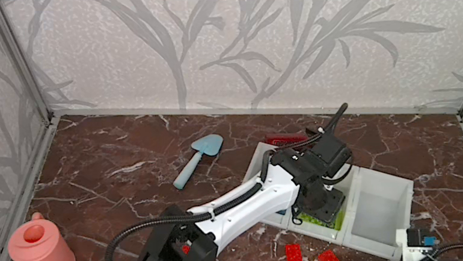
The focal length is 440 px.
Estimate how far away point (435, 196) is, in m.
1.059
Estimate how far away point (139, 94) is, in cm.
123.0
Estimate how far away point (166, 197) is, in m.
1.057
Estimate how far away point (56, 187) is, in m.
1.079
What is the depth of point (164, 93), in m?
1.226
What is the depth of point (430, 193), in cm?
106.6
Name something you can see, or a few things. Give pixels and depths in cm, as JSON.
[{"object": "pink watering can", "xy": [38, 244], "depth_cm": 85.0}]
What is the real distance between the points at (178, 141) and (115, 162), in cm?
16.8
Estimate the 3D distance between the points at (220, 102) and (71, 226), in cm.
51.2
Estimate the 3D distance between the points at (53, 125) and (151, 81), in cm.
30.4
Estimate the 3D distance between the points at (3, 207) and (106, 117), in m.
0.342
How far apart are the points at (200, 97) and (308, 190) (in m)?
0.621
